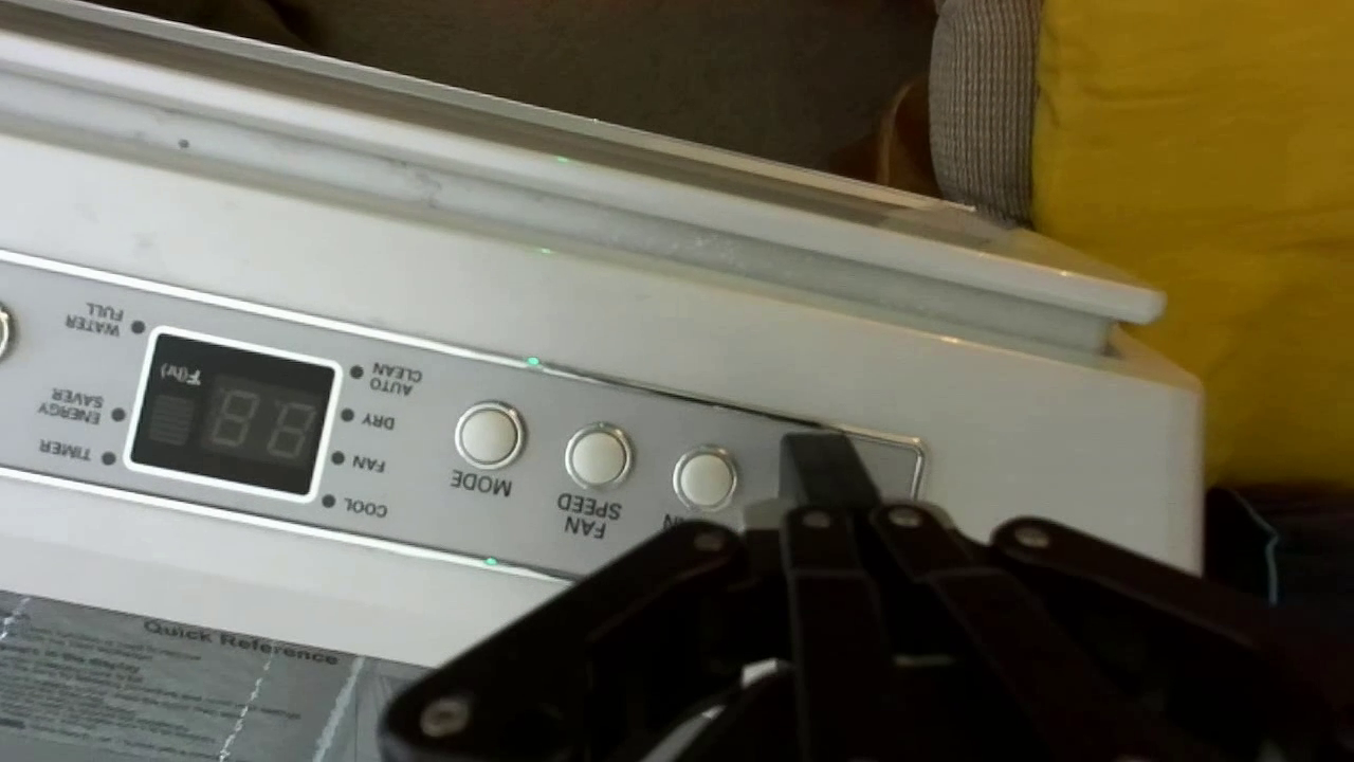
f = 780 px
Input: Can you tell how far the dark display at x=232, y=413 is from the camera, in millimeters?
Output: Somewhere near 179 mm.
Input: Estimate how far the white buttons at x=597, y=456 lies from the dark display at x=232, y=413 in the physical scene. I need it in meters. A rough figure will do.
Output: 0.08 m or so.
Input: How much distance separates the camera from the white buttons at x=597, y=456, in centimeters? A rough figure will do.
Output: 18 cm.
